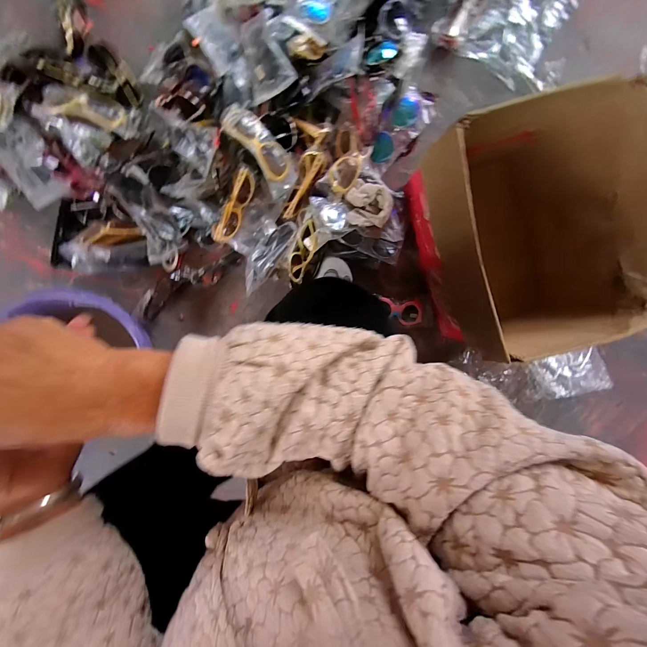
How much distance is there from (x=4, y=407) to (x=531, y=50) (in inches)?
39.89

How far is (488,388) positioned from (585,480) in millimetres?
64

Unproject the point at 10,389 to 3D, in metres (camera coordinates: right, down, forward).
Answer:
(-0.167, 0.035, 0.157)

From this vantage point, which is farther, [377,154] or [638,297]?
[377,154]

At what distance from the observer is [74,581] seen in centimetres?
22.2

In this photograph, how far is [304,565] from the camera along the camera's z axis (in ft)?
0.479

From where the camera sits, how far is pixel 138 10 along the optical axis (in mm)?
651

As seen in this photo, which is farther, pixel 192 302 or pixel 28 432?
pixel 192 302

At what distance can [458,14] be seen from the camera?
0.613 metres

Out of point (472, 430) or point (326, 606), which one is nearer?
point (326, 606)

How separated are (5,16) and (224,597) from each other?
1066 millimetres

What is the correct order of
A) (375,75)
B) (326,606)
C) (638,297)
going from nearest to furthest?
1. (326,606)
2. (638,297)
3. (375,75)

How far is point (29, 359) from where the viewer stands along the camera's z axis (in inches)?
6.37

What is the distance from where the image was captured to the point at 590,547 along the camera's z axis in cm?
11.7

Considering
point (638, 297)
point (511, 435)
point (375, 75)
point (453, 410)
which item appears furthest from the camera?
point (375, 75)

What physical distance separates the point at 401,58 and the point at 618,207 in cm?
48.7

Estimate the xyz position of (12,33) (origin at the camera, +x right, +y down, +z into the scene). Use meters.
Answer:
(-0.612, -0.572, 0.580)

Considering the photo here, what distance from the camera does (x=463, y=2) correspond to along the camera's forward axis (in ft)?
2.009

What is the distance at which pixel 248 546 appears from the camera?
200 millimetres

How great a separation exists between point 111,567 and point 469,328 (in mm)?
564

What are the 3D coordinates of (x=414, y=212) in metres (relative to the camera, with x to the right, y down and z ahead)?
(0.197, -0.241, 0.640)

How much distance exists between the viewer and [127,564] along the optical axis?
259mm

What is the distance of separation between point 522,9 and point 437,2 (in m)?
0.170
